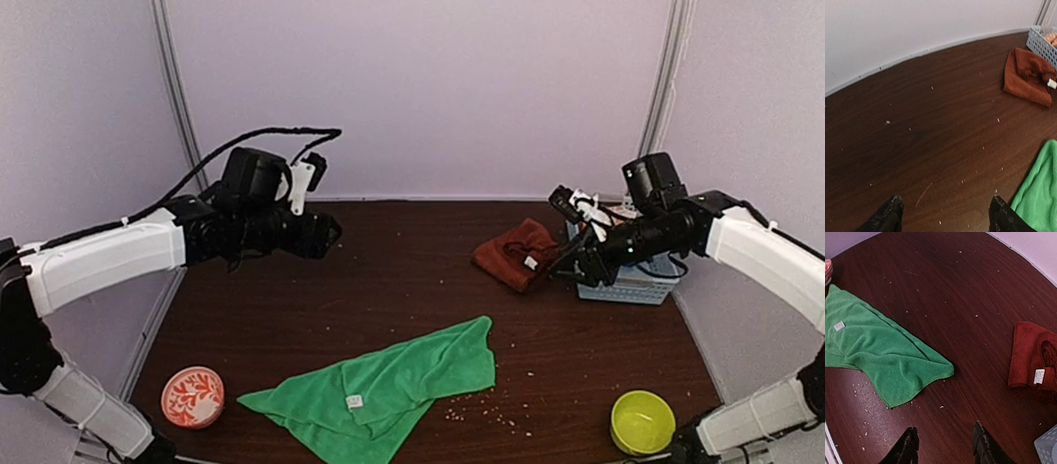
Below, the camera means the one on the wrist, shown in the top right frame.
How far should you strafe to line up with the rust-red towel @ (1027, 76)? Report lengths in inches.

Right 9 inches

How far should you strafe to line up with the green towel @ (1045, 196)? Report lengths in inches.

Right 8 inches

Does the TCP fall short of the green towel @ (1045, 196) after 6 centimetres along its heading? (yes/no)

Yes

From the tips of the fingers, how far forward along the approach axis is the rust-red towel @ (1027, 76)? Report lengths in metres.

Roughly 0.35 metres

